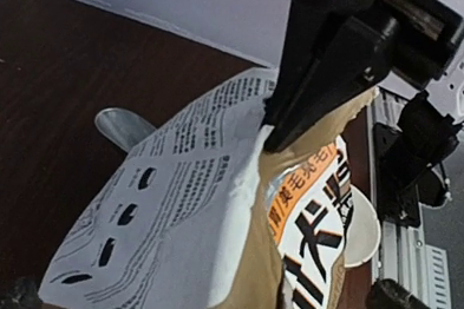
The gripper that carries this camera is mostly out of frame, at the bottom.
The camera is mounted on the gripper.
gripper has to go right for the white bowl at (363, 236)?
yes
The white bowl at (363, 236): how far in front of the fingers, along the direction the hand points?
Looks like 9.7 inches.
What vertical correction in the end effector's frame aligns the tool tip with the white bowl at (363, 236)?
Move 8.6 inches down.
